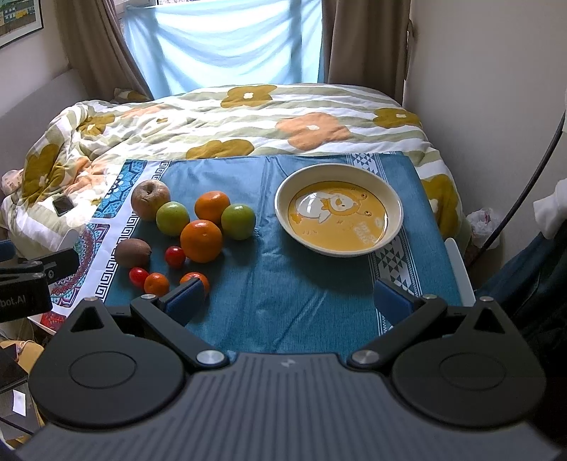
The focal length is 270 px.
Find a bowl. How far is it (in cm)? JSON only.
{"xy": [306, 176], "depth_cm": 46.5}
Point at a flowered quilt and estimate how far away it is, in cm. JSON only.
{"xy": [83, 149], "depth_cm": 95.1}
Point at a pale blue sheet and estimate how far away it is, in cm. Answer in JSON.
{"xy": [184, 47], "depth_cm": 138.6}
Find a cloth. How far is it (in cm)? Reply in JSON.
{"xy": [365, 34], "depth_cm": 121.2}
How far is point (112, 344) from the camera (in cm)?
5.3
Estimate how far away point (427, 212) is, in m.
0.415
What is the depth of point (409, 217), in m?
0.416
